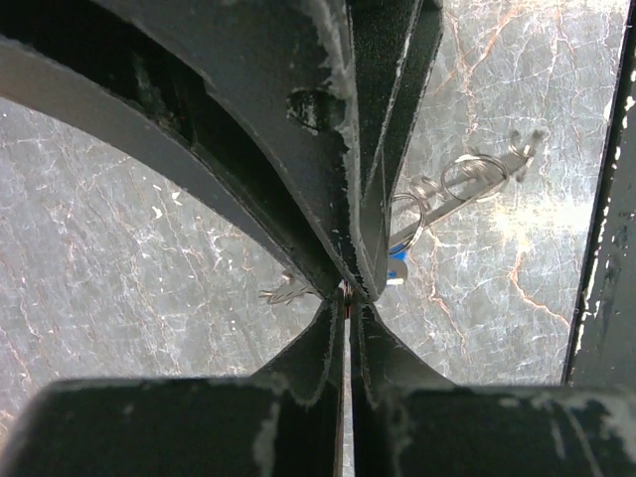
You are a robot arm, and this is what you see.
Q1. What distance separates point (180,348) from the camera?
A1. Approx. 17.0 inches.

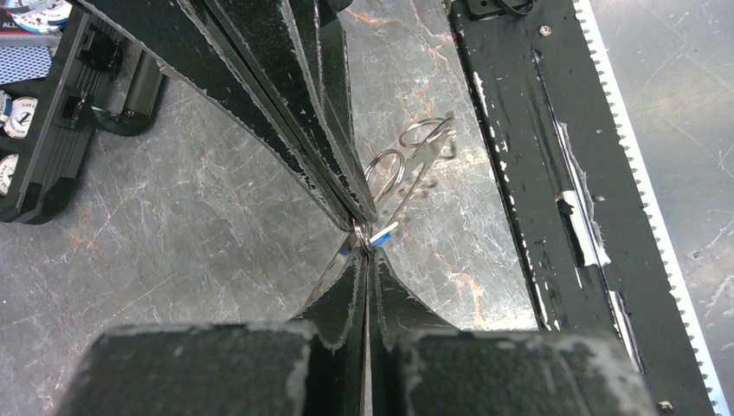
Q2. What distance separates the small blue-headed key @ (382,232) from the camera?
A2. Approx. 13.4 inches.

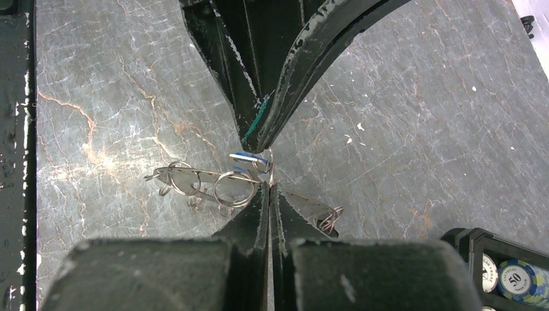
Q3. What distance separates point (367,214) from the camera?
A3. Approx. 12.6 inches.

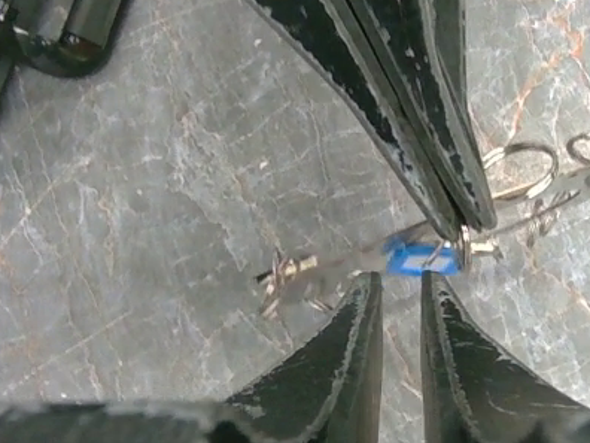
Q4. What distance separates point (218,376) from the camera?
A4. Approx. 14.2 inches.

